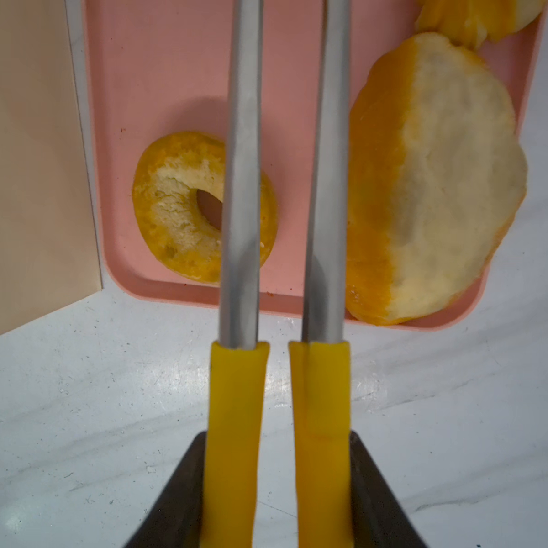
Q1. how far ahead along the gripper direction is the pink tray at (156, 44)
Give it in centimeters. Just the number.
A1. 18.0

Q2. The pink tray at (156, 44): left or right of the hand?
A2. left

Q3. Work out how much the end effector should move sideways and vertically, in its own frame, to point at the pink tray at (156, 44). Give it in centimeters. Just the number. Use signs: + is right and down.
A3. -8.1, -12.4

